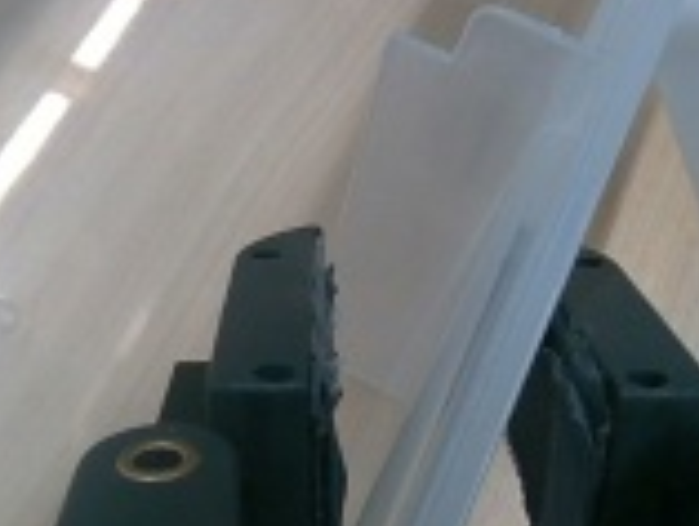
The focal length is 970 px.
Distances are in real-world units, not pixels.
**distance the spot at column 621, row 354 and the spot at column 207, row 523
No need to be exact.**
4cm

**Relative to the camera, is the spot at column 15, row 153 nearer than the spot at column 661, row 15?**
no

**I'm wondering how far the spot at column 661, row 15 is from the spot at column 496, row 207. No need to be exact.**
2cm

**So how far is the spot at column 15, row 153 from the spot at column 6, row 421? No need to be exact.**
5cm

